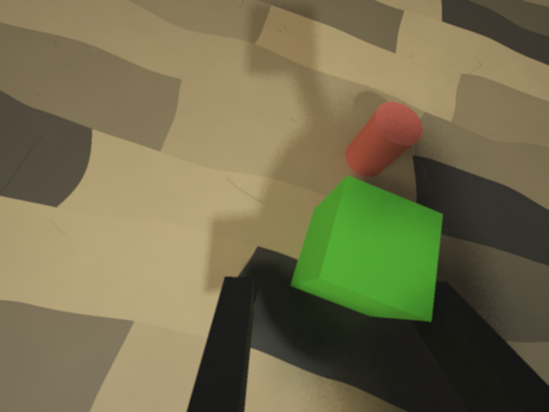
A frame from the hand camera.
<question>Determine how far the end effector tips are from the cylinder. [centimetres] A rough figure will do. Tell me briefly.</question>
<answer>approx 8 centimetres</answer>
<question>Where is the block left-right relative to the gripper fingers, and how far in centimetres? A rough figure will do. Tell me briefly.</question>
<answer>Maybe 1 centimetre to the right.</answer>
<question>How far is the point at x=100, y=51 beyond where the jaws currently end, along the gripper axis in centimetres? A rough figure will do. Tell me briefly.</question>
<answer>Still 9 centimetres.</answer>
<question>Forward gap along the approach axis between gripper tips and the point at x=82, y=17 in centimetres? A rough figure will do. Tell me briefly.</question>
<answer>Still 10 centimetres.</answer>
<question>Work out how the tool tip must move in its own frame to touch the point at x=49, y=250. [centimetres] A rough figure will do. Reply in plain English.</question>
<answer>Approximately 13 centimetres to the left, 2 centimetres up and 1 centimetre forward.</answer>
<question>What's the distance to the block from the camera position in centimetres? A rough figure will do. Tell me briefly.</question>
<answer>Looks like 10 centimetres.</answer>
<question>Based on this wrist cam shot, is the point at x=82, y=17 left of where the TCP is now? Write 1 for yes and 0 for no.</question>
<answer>1</answer>
